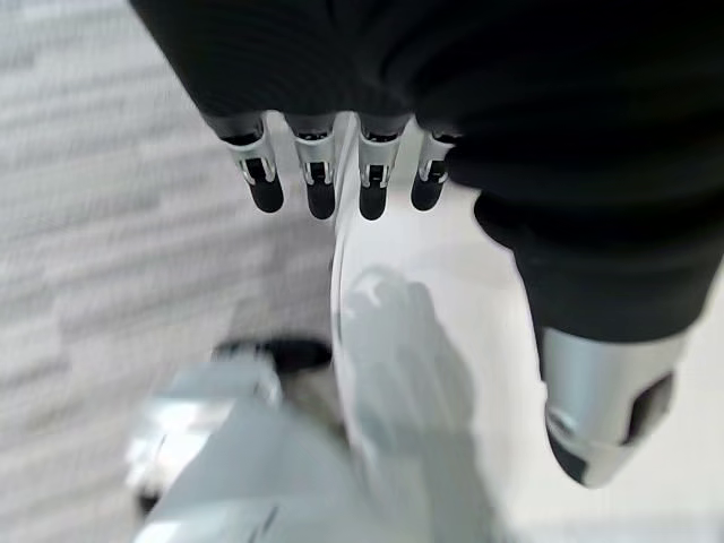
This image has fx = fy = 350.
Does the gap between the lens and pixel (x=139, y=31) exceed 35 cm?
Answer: yes
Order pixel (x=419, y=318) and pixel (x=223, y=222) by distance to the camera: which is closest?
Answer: pixel (x=419, y=318)
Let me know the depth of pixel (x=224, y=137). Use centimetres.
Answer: 12.1 cm
